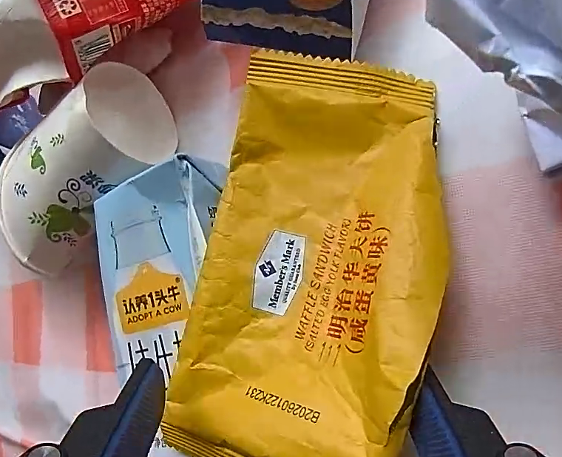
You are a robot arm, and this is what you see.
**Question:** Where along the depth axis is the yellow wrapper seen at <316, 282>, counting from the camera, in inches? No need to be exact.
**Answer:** 5 inches

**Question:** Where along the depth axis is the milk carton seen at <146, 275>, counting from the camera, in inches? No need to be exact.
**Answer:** 6 inches

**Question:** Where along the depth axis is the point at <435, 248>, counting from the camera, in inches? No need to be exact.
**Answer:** 4 inches

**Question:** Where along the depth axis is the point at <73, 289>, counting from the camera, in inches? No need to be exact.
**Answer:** 9 inches

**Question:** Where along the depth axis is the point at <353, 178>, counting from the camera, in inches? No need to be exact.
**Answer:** 5 inches

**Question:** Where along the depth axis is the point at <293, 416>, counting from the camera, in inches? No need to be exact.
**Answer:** 4 inches

